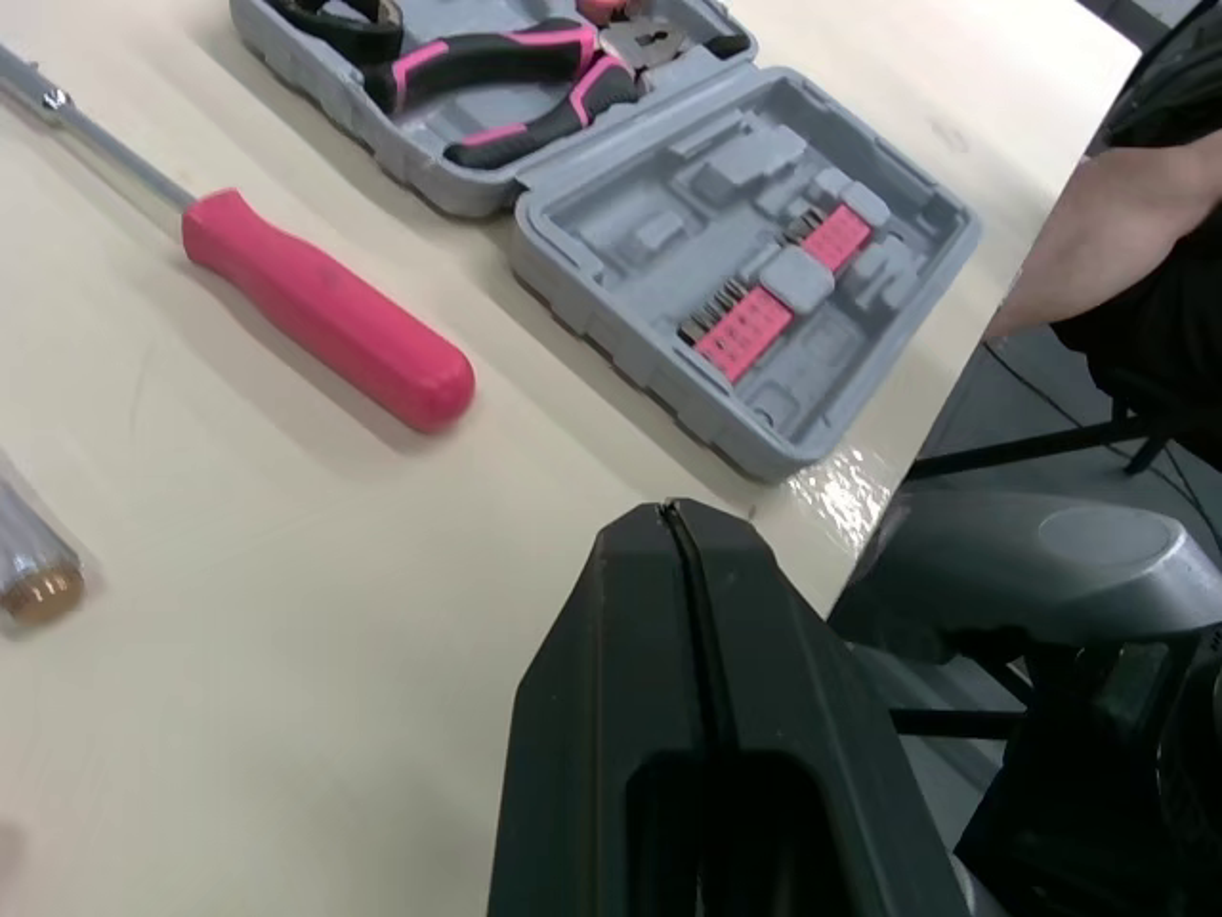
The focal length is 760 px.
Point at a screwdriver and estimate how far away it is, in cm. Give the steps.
Pixel: (392, 358)
Edge pixels: (204, 267), (248, 206)
Span in pixels = sqrt((248 - 204)^2 + (267 - 206)^2) = 75 px
Real span: about 1.9 cm
Depth = focal length * real span / span in pixels = 760 * 1.9 / 75 = 19.3 cm
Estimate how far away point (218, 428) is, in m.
0.178
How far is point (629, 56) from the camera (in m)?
0.291
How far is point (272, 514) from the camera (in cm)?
17.4
